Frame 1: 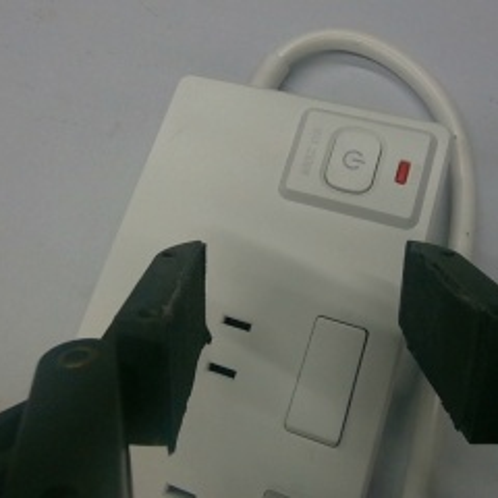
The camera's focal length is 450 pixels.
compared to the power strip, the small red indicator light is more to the right in this shot.
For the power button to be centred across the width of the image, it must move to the left.
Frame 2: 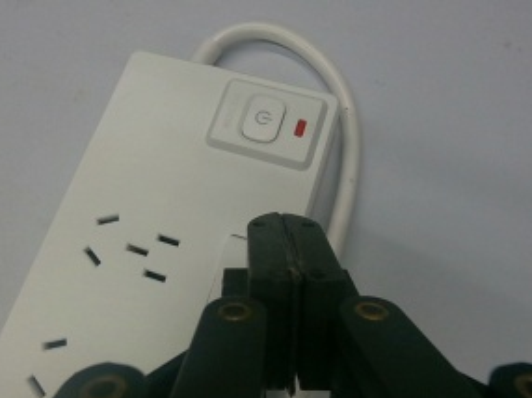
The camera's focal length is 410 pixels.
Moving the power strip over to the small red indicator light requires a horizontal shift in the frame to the right.
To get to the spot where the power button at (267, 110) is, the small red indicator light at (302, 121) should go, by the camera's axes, 0.012 m to the left, 0.004 m up and 0.001 m forward.
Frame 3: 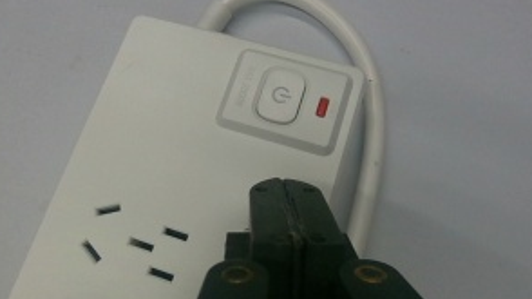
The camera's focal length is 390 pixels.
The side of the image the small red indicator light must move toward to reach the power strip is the left.
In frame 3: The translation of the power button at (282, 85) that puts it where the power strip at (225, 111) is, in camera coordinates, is 0.019 m to the left, 0.008 m down and 0.001 m forward.
